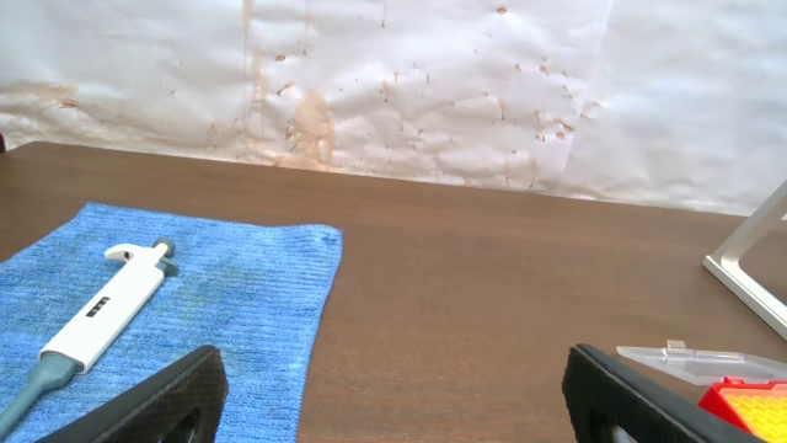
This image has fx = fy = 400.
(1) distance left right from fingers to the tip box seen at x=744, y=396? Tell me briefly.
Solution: Probably 21.7 centimeters right.
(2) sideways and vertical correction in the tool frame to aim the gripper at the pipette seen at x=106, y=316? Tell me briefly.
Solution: Shift 22.0 centimeters left and 12.1 centimeters down.
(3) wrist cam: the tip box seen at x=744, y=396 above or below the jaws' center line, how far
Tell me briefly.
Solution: It's 13.3 centimeters down.
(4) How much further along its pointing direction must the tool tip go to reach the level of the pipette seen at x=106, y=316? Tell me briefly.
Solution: Roughly 15.0 centimeters.
